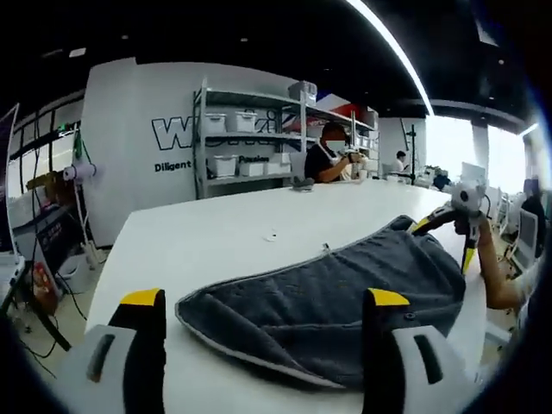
Tell me how far into the scene the spot at pixel (332, 141) sits, measured from the camera.
Answer:
Depth: 4.8 feet.
Could you estimate how far the spot at pixel (223, 170) is from the camera?
Answer:
Approximately 7.3 feet.
The spot at pixel (277, 86) and the spot at pixel (382, 153): how much farther off is the second one?
Answer:
I'd say 6.0 feet.
